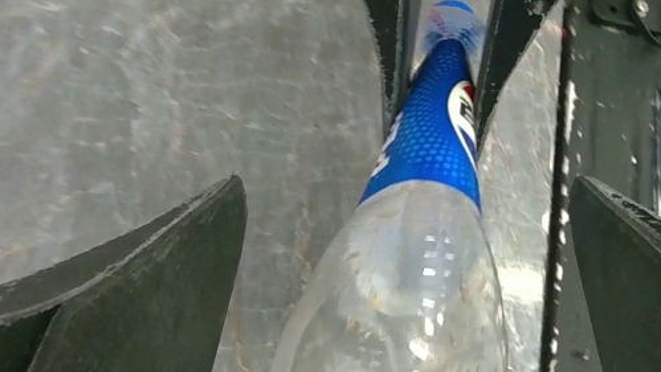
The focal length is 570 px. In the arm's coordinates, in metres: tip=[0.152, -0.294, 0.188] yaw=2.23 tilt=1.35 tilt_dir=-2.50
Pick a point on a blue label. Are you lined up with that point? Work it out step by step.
Blue label: at (431, 140)
Spot straight below the gripper: (404, 200)
Error right in the image ≈ 0.009 m
Error up in the image ≈ 0.022 m
Image right, in the arm's axes = (cos(yaw), sin(yaw)) = (cos(2.23), sin(2.23)) = (-0.612, 0.790)
Image up, in the arm's axes = (-sin(yaw), cos(yaw)) = (-0.790, -0.612)
Move = error right × image right + error up × image up = 0.009 × (-0.612, 0.790) + 0.022 × (-0.790, -0.612) = (-0.023, -0.006) m
Goal = tip + move = (0.152, -0.294) + (-0.023, -0.006) = (0.129, -0.300) m
Length of the move = √((-0.023)² + (-0.006)²) = 0.024 m
Lined up (within 0.02 m)? 0.024 ≥ 0.02, so no
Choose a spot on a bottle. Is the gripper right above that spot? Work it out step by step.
Bottle: at (391, 348)
Spot straight below the gripper: (404, 200)
Error right in the image ≈ -0.005 m
Error up in the image ≈ -0.039 m
Image right, in the arm's axes = (cos(yaw), sin(yaw)) = (cos(2.23), sin(2.23)) = (-0.612, 0.790)
Image up, in the arm's axes = (-sin(yaw), cos(yaw)) = (-0.790, -0.612)
Move = error right × image right + error up × image up = -0.005 × (-0.612, 0.790) + (-0.039) × (-0.790, -0.612) = (0.034, 0.020) m
Goal = tip + move = (0.152, -0.294) + (0.034, 0.020) = (0.186, -0.274) m
Length of the move = √(0.034² + 0.020²) = 0.039 m
Lined up (within 0.02 m)? 0.039 ≥ 0.02, so no
